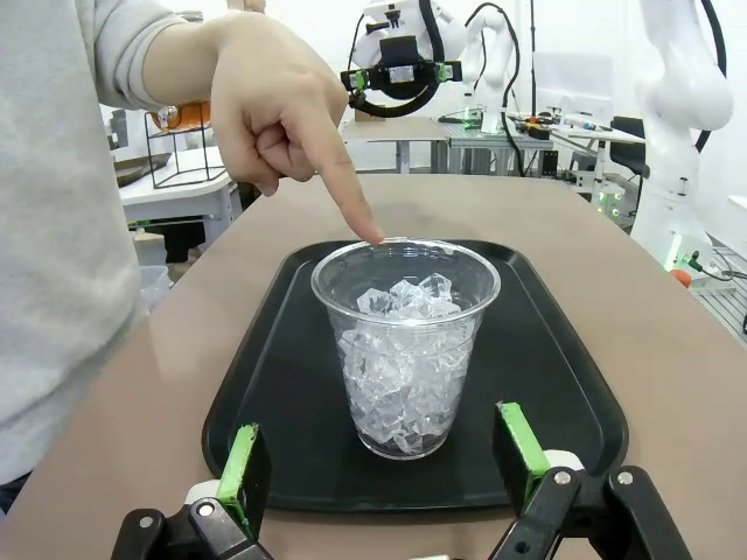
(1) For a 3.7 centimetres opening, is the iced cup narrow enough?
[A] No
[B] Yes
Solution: A
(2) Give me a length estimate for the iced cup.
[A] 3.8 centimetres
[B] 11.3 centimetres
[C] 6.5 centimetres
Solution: B
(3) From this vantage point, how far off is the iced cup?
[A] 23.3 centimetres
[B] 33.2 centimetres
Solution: A
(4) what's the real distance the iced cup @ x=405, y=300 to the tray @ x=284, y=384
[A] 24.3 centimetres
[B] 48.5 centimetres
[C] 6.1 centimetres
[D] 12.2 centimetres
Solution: D
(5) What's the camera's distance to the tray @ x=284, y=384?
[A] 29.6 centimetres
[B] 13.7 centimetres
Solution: A
